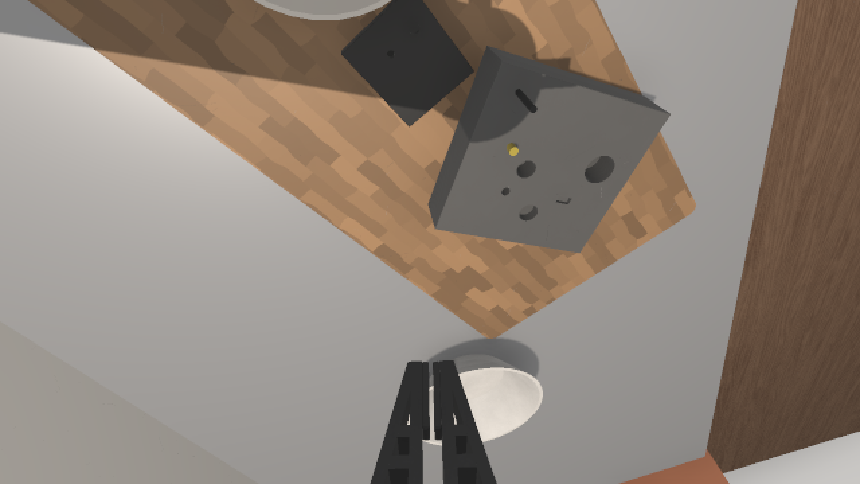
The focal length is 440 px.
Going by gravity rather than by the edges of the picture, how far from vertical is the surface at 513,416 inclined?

37 deg

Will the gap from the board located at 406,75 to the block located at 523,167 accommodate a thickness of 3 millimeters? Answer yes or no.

yes

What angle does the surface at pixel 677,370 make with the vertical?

90 deg

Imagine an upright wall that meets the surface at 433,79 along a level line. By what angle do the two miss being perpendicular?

0 deg

